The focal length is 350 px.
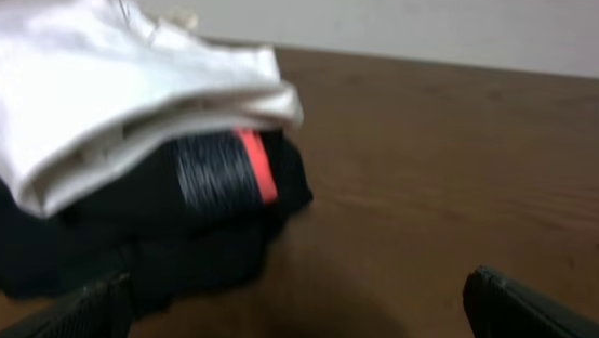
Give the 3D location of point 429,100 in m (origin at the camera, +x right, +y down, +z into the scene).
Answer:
(0.176, -0.093, 0.471)

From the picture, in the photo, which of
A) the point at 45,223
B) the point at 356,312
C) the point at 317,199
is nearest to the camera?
the point at 45,223

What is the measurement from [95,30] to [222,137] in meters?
0.099

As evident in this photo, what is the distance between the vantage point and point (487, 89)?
0.512 m

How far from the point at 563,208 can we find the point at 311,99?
292 mm

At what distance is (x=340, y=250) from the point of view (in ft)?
0.894

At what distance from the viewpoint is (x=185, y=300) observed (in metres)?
0.233

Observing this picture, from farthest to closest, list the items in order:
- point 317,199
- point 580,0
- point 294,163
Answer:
1. point 580,0
2. point 317,199
3. point 294,163

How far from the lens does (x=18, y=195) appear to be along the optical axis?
0.139m

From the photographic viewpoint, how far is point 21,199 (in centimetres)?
14.1

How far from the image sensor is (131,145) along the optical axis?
0.578ft

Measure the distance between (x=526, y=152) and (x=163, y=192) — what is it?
392 mm

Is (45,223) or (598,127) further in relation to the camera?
(598,127)

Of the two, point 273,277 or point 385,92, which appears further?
point 385,92

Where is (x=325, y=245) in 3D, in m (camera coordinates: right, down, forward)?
(0.021, 0.059, 0.275)

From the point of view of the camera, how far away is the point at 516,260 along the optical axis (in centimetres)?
27.7

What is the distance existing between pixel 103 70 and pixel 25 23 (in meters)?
0.070

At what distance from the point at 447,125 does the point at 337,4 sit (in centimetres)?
25.5

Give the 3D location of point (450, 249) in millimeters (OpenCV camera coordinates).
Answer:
(121, 64, 280)

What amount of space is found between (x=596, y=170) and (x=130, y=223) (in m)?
0.454

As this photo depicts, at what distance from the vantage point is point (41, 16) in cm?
19.7

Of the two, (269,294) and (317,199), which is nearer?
(269,294)

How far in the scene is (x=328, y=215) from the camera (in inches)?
11.77
